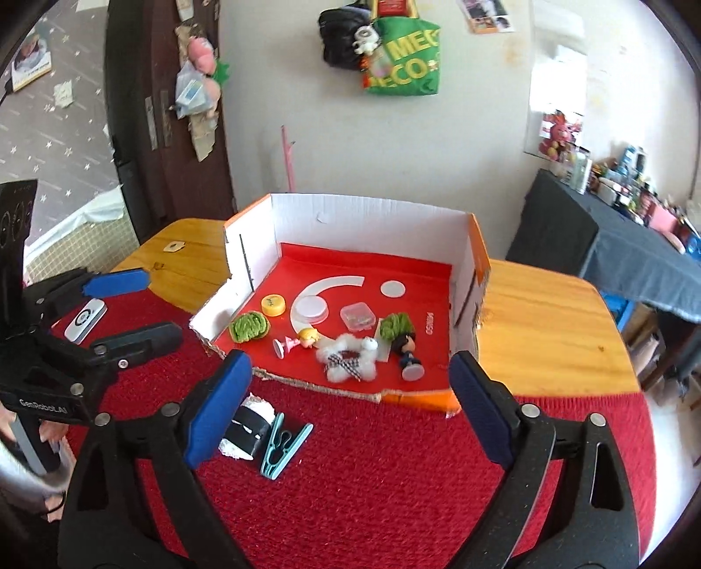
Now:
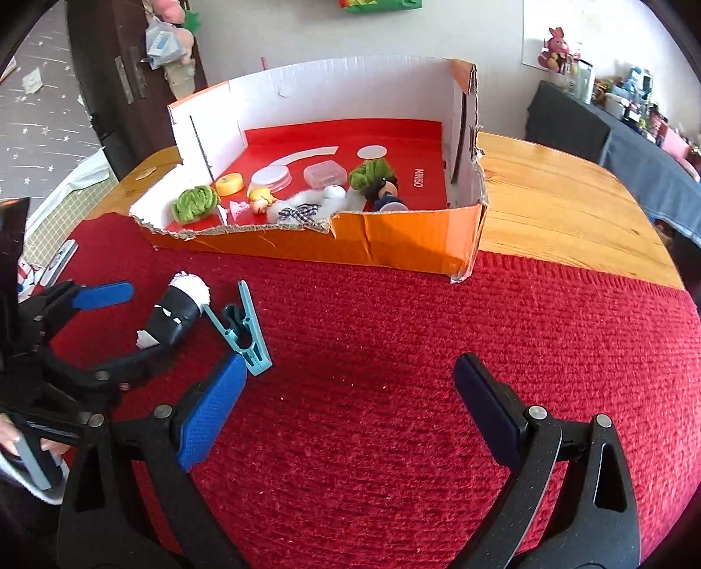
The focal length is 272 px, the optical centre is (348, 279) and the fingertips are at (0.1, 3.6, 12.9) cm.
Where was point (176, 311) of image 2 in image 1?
[254, 429]
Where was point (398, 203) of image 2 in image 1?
[418, 366]
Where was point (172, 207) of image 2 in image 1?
[230, 327]
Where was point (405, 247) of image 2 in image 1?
[421, 404]
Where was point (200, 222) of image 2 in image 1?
[251, 342]
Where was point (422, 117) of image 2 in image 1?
[436, 258]
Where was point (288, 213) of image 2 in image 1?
[337, 362]
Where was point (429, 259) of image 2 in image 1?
[435, 407]
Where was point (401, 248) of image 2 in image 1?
[419, 403]
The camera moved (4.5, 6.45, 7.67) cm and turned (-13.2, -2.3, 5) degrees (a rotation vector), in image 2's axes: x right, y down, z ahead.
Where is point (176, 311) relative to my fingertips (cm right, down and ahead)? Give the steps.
Same point in image 1: (254, 429)
Lens distortion: too large to triangulate
Depth by eye ≈ 14.1 cm
Right of the camera ≈ -10.5 cm
Down from the camera ≈ 2.0 cm
Offset = (right, down, depth) - fingertips = (-10.5, 2.0, 14.1) - (0.1, 3.6, 12.9) = (-10.6, -1.6, 1.2) cm
Would the fingertips close on that exact spot? no
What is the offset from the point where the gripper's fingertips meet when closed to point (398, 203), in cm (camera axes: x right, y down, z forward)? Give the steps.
Same point in image 1: (418, 366)
Lens distortion: too large to triangulate
Depth by eye ≈ 16.1 cm
Right of the camera ≈ 3.1 cm
Down from the camera ≈ -4.6 cm
Offset = (right, down, depth) - fingertips = (3.1, -4.6, 16.1) - (0.1, 3.6, 12.9) = (3.0, -8.2, 3.2) cm
Would the fingertips close on that exact spot? no
